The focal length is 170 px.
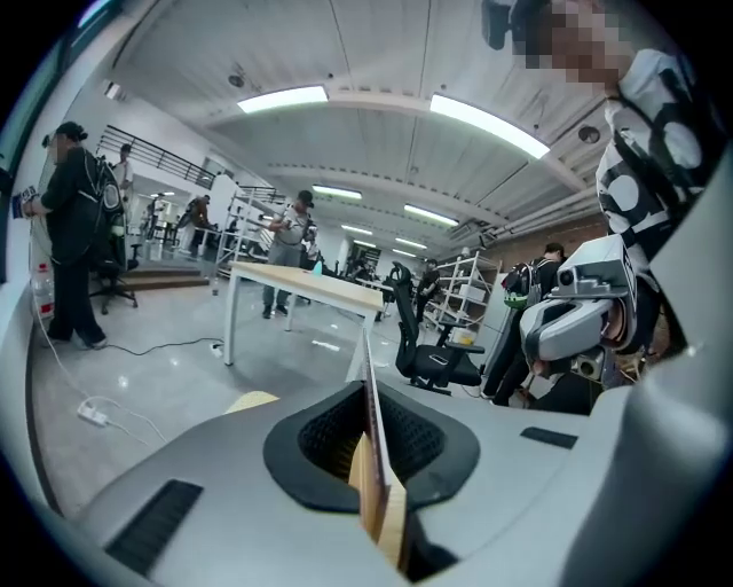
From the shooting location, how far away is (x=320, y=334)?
2180 mm

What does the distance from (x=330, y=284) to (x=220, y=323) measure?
4.511 feet

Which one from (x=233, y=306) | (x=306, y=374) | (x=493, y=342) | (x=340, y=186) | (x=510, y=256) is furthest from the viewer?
(x=340, y=186)

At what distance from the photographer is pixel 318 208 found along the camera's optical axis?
497.6 centimetres

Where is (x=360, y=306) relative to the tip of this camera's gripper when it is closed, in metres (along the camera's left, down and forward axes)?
(0.033, -0.009, 0.763)

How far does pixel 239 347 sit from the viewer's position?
1.297m

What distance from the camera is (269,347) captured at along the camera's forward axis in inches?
58.43

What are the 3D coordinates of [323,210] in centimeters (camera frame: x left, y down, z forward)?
(129.4, -272.9, 498.3)

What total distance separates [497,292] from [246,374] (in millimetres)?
3200

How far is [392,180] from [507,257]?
9.317ft

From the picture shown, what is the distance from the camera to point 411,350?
3.583 feet

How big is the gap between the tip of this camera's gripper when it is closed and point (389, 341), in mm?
2795

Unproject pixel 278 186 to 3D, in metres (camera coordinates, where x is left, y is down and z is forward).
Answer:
(2.332, -3.026, 3.939)

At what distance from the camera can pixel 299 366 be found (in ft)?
4.545

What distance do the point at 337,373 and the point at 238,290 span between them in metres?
1.041

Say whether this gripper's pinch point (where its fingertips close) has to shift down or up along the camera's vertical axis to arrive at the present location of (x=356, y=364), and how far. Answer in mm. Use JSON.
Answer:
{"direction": "down", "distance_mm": 316}

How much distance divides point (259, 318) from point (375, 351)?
1.573 m

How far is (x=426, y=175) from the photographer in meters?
2.624

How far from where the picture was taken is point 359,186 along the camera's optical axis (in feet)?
11.091

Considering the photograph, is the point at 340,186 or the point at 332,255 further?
the point at 332,255

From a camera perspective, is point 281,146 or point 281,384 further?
point 281,146

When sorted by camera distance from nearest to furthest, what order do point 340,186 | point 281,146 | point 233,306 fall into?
point 233,306
point 281,146
point 340,186

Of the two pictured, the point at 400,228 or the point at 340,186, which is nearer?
the point at 340,186

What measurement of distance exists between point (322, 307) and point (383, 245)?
2.970 metres

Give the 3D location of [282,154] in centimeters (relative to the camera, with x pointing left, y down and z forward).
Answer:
(168.7, -293.4, 273.8)

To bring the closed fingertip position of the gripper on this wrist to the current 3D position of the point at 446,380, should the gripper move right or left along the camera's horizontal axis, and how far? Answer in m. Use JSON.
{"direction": "right", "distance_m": 0.477}

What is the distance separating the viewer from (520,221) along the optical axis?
2244 mm
